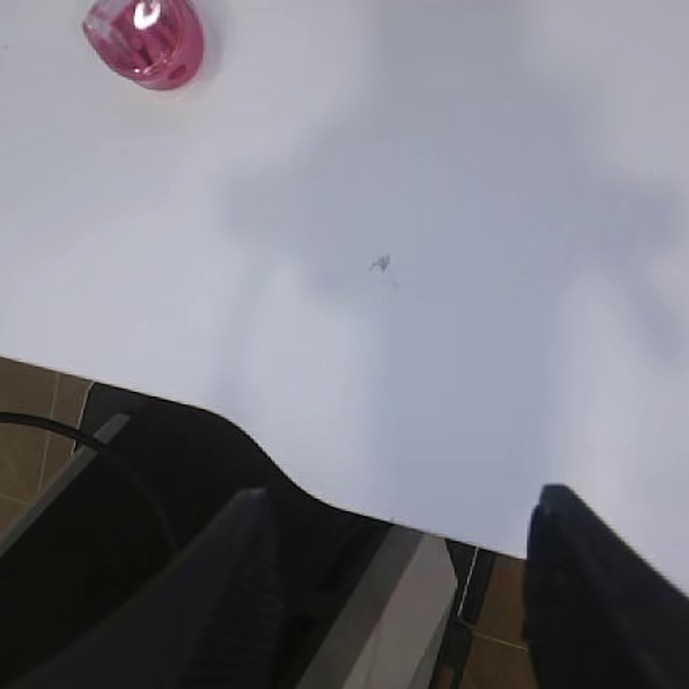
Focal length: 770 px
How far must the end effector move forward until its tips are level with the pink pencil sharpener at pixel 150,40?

About 20.4 centimeters, forward only.

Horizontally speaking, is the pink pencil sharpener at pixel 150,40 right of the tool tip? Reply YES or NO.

NO

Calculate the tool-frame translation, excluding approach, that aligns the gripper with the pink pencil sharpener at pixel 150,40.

You'd move 8.4 centimeters left and 5.8 centimeters up.

